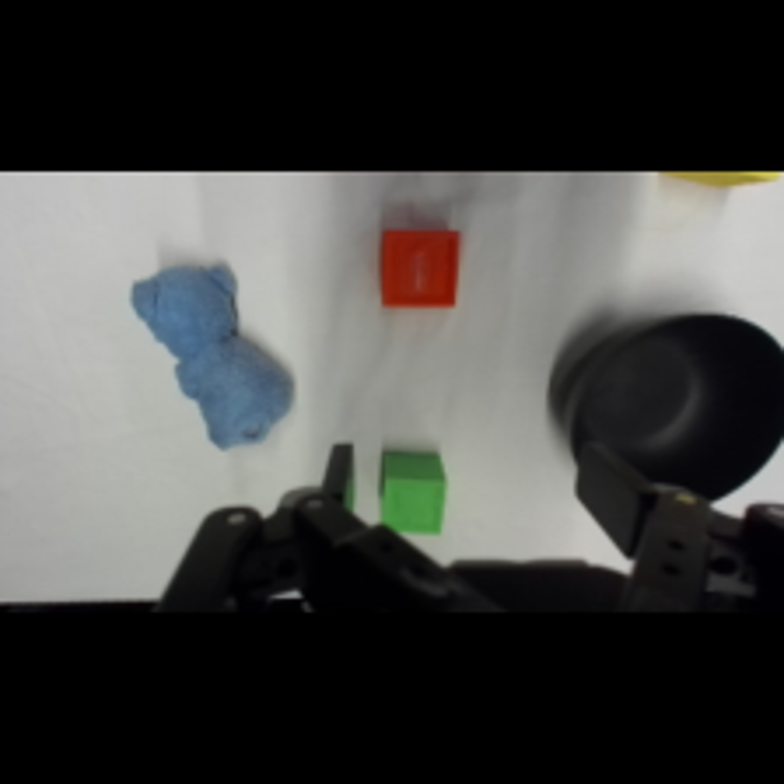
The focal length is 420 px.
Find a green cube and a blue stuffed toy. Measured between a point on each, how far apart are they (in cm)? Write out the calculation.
Green cube: at (411, 484), depth ≈ 37.7 cm
Blue stuffed toy: at (239, 393), depth ≈ 33.8 cm
Offset across the image ≈ 16.1 cm
Depth offset = 37.7 − 33.8 = 3.9 cm
Distance = √(offset across the image² + depth offset²) = √(16.1² + 3.9²) = 16.6 cm
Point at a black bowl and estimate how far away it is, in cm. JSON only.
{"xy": [694, 404], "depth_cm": 39.0}
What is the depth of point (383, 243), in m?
0.310
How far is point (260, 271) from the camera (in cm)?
36.1
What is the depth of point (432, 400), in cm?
40.2
